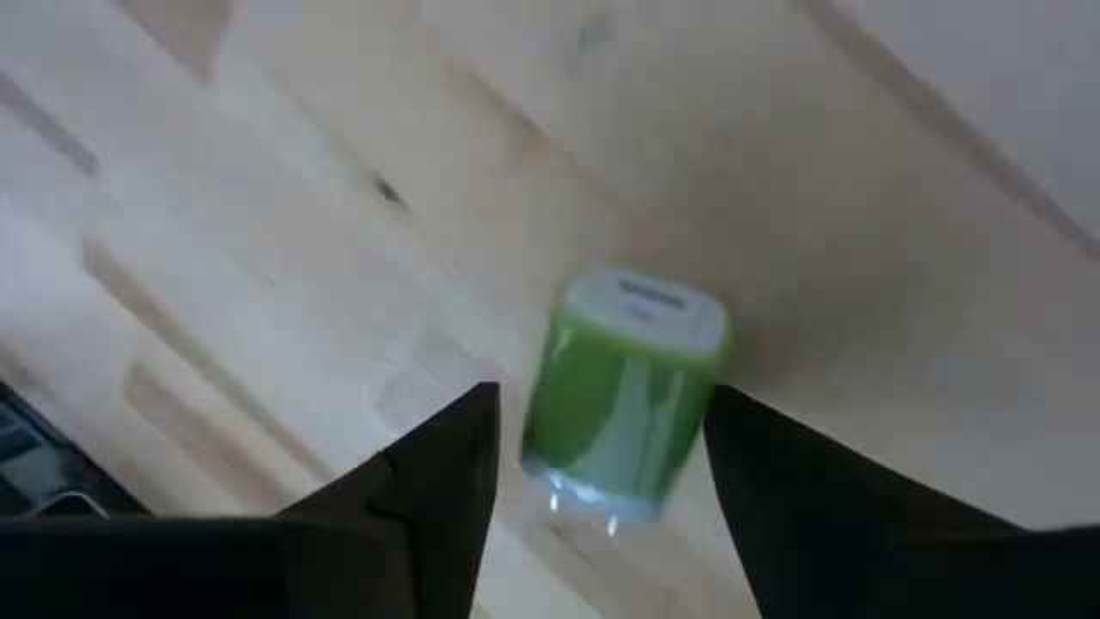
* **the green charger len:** 4 centimeters
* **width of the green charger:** 3 centimeters
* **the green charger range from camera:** 8 centimeters
